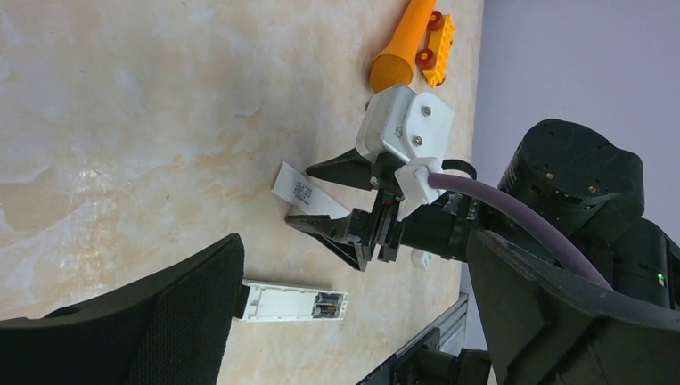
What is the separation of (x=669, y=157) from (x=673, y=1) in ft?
0.96

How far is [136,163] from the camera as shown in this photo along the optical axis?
23.5 cm

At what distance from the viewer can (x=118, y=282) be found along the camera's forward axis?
9.15 inches

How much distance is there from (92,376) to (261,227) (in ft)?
0.87

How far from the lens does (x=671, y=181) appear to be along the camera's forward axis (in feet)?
2.24

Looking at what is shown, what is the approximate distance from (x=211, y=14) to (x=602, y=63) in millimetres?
795

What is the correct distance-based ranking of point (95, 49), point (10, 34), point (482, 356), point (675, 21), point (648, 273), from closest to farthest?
1. point (10, 34)
2. point (95, 49)
3. point (648, 273)
4. point (482, 356)
5. point (675, 21)

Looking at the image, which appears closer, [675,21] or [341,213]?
[341,213]

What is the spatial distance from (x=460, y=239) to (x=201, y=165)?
0.19 m

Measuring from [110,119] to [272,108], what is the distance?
0.13m

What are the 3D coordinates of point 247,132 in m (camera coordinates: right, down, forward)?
(-0.071, -0.047, 0.303)

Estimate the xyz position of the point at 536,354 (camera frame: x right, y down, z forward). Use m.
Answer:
(0.049, 0.040, 0.093)

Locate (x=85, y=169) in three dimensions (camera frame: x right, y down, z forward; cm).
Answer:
(-13.6, -1.2, 21.2)

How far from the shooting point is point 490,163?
0.87m

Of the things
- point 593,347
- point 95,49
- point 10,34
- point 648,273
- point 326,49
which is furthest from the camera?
point 326,49

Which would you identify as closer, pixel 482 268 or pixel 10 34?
pixel 482 268

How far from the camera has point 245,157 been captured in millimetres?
304

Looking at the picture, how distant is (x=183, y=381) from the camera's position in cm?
9.4

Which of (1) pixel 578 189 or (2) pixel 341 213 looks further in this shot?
(2) pixel 341 213

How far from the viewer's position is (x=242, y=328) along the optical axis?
0.32m

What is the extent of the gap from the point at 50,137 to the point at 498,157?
2.739ft

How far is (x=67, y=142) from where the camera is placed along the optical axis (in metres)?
0.20

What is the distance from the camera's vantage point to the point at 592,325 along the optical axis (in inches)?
2.79
